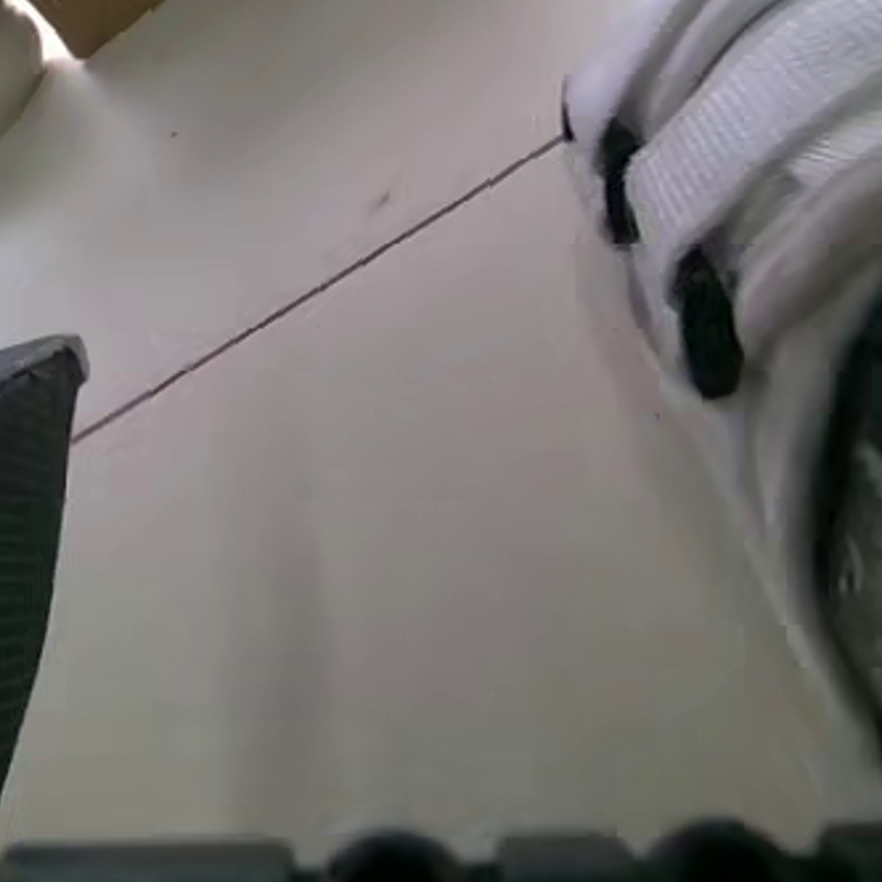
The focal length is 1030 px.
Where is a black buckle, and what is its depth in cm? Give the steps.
Pixel: (711, 345)
Edge pixels: (690, 253), (722, 398)
Size in the image = √((722 − 690)² + (398 − 253)²) = 148 px
Real size ≈ 1.4 cm
Distance from the camera = focal length × real size ÷ size in the image = 1030 × 1.4 ÷ 148 = 9.7 cm
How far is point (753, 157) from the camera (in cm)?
8.9
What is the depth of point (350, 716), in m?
0.147
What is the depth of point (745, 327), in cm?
8.6
